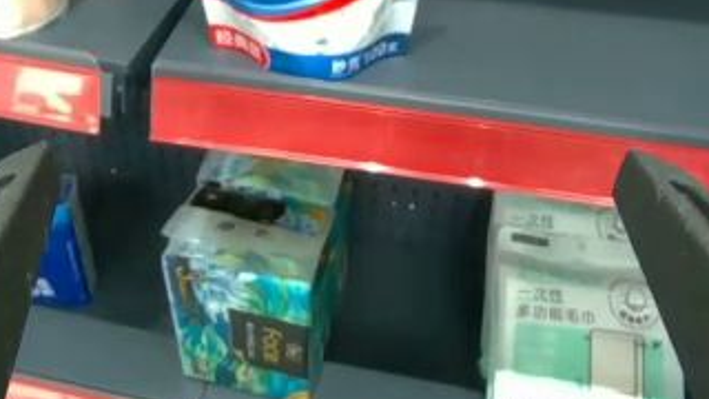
Weighing the teal patterned box at (x=253, y=282) against the white-and-green box at (x=588, y=346) for camera distance, the nearer is the teal patterned box.
Of the surface at (x=652, y=125) and the surface at (x=566, y=211), the one farther from the camera is the surface at (x=566, y=211).
Of the surface at (x=94, y=14) and the surface at (x=275, y=262), the more remote from the camera is the surface at (x=275, y=262).
The distance from the camera to the surface at (x=346, y=29) is 42.0 cm.
Of the surface at (x=377, y=56) and the surface at (x=271, y=331), the shallower in depth is the surface at (x=377, y=56).
The direct distance between the teal patterned box at (x=253, y=282) and the white-and-green box at (x=588, y=346) works out to 32.2 cm.
